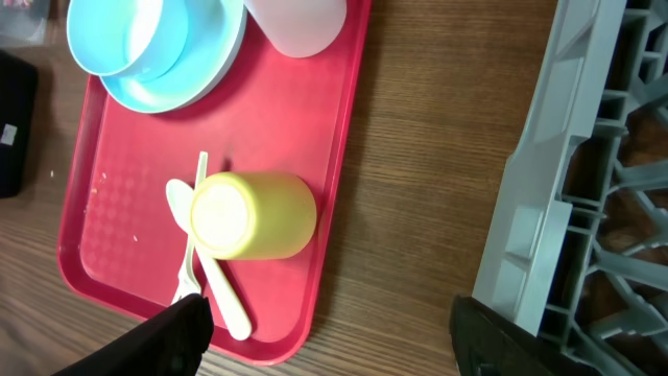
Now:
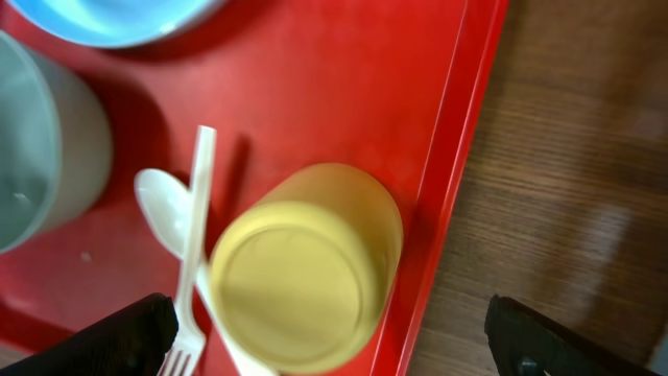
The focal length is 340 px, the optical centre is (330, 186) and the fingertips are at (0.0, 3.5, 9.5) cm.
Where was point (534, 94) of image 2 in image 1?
[387, 122]
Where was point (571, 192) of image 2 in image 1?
[414, 179]
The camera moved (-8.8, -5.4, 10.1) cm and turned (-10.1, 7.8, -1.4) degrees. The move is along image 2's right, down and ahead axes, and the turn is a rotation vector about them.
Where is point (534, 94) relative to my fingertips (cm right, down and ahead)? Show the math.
Match in image 1: (387, 122)
Lens distortion: small
Corrected for the turn = (387, 122) rotated by (10.1, -7.8, 1.4) degrees = (344, 59)
Parallax in x = 344 − 534 = -190 px
Pixels from centre = 344 − 330 = 14 px
Depth = (focal length × move right − pixels from centre × move ahead) ÷ parallax = (340 × (-8.8) − 14 × 10.1) ÷ (-190) = (-2992 − 141.4) ÷ (-190) = -3133.4 ÷ (-190) = 16.5 cm
Right of the camera = (x − centre x) × depth ÷ focal length = (534 − 330) × 16.5 ÷ 340 = 9.9 cm
Down from the camera = (y − centre y) × depth ÷ focal length = (94 − 186) × 16.5 ÷ 340 = -4.5 cm
From the fingertips = (right, down, depth) − fingertips = (9.9, -4.5, 16.5) − (0.0, 3.5, 9.5) = (9.9, -8.0, 7.0) cm
Is that point where the fingertips would close? no
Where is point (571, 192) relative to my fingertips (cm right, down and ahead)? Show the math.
Match in image 1: (414, 179)
Lens distortion: small
Corrected for the turn = (414, 179) rotated by (10.1, -7.8, 1.4) degrees = (368, 121)
Parallax in x = 368 − 571 = -203 px
Pixels from centre = 368 − 330 = 38 px
Depth = (focal length × move right − pixels from centre × move ahead) ÷ parallax = (340 × (-8.8) − 38 × 10.1) ÷ (-203) = (-2992 − 383.8) ÷ (-203) = -3375.8 ÷ (-203) = 16.6 cm
Right of the camera = (x − centre x) × depth ÷ focal length = (571 − 330) × 16.6 ÷ 340 = 11.8 cm
Down from the camera = (y − centre y) × depth ÷ focal length = (192 − 186) × 16.6 ÷ 340 = 0.3 cm
From the fingertips = (right, down, depth) − fingertips = (11.8, 0.3, 16.6) − (0.0, 3.5, 9.5) = (11.8, -3.2, 7.1) cm
Is that point where the fingertips would close? no
